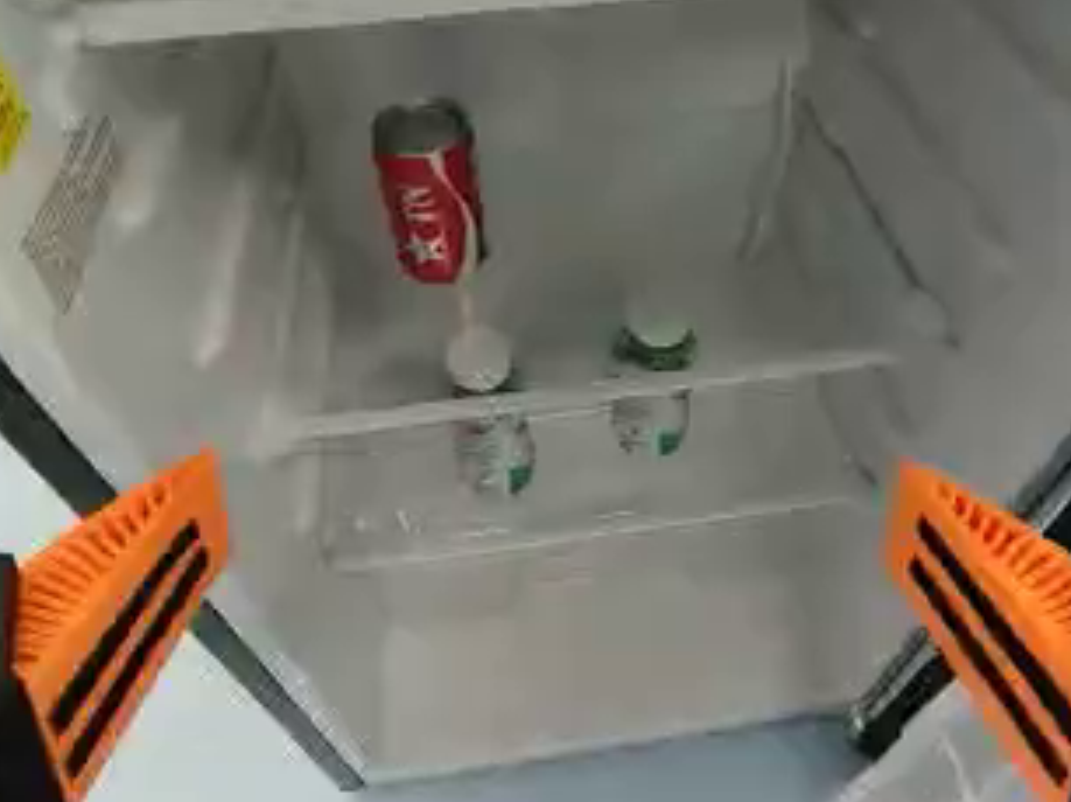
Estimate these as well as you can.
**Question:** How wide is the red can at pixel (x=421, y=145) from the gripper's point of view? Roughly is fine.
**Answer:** About 5 centimeters

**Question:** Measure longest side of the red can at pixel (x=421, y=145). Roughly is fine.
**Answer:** About 11 centimeters

